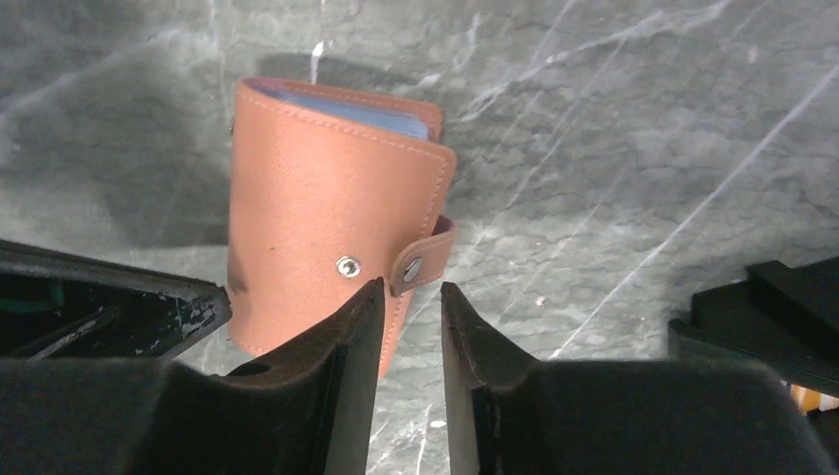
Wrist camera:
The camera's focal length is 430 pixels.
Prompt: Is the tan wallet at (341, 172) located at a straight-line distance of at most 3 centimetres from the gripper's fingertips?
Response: nope

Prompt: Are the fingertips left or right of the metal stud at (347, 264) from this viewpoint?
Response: right

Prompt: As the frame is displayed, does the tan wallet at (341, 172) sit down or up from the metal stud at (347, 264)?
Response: up

